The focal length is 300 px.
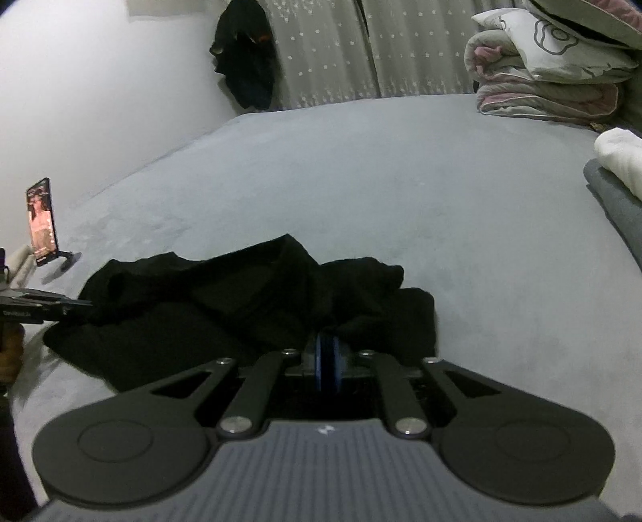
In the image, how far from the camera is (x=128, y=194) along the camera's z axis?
73.6cm

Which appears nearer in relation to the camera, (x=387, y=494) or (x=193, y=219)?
(x=387, y=494)

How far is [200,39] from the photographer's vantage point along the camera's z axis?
1.783 meters

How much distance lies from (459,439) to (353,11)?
2.555 meters

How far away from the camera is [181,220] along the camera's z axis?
0.416 m

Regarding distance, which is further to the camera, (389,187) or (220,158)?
(220,158)

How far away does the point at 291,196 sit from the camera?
384 millimetres

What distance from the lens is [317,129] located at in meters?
0.772

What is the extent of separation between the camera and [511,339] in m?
0.144

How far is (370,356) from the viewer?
0.097 meters

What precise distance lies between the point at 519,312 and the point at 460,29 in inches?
91.14

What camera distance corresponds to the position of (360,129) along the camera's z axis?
0.668 metres

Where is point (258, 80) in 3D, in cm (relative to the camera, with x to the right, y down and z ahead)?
(-54.6, -152.0, 206.4)

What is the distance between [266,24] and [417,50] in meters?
1.241

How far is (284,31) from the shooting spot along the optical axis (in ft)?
6.276

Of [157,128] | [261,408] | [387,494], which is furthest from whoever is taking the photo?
[157,128]

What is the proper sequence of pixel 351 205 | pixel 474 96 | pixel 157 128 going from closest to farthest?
1. pixel 351 205
2. pixel 474 96
3. pixel 157 128

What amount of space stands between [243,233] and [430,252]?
0.201 metres

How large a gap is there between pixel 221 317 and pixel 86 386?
15.2 centimetres

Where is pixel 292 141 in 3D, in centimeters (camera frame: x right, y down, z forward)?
(-8.0, -30.4, 68.8)

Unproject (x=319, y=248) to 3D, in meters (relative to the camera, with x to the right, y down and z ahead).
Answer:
(-0.005, -0.015, 0.265)

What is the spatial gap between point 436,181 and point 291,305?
0.261m

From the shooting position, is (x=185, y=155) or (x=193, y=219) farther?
(x=185, y=155)
